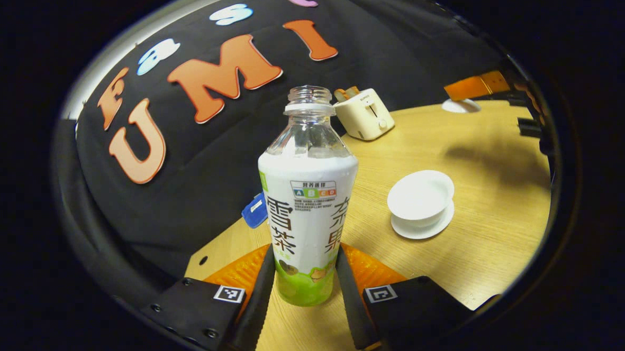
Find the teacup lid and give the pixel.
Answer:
(460,105)

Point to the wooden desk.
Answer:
(494, 230)

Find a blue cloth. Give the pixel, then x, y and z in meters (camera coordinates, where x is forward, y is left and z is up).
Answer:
(254,210), at (0.490, 0.176, -0.122)

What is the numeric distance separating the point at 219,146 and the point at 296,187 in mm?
441

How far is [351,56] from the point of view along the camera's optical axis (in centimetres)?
47.8

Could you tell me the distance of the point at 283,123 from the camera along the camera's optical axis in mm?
475

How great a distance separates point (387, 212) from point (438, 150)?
151 millimetres

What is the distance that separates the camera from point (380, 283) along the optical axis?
7.5 centimetres

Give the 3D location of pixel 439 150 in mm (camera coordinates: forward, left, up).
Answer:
(220, -211, 45)

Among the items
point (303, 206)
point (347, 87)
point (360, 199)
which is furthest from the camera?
point (347, 87)

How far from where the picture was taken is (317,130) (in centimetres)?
8.8

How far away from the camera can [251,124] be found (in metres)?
0.441

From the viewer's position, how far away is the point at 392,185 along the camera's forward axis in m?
0.244

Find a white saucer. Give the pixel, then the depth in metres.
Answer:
(424, 232), 0.137 metres

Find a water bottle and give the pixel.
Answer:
(308, 193)

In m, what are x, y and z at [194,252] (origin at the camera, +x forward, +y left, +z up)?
(0.478, 0.457, -0.349)

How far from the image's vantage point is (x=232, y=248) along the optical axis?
0.387 m

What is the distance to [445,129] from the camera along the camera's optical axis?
0.246 meters

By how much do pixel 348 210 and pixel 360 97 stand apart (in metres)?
0.298

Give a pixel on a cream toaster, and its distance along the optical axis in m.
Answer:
(362, 116), 0.382 m

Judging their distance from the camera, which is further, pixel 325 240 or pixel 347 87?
pixel 347 87

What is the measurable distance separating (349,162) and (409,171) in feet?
0.689

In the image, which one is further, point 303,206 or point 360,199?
point 360,199
